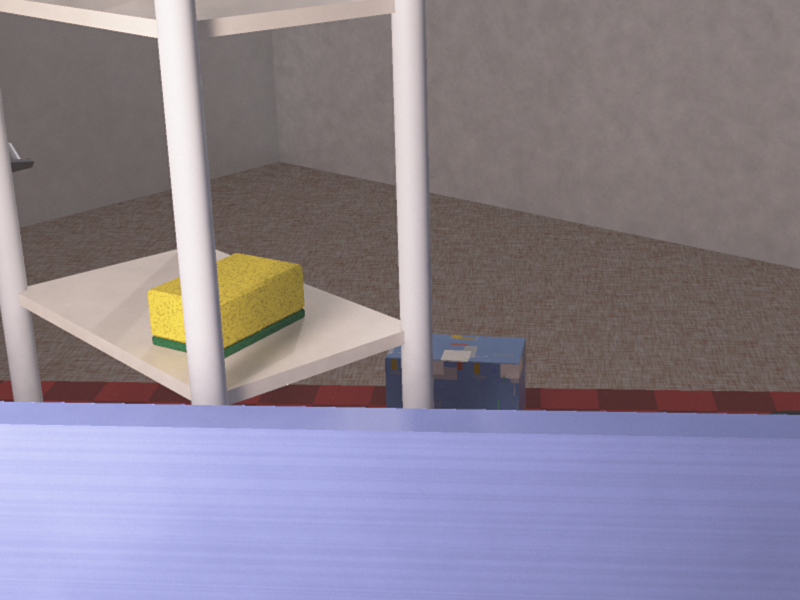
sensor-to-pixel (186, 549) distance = 18.8in
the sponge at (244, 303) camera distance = 31.3in
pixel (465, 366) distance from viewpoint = 45.7in
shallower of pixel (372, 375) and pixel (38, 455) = Pixel (38, 455)
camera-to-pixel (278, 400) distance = 50.3in
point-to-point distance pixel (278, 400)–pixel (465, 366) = 8.8in
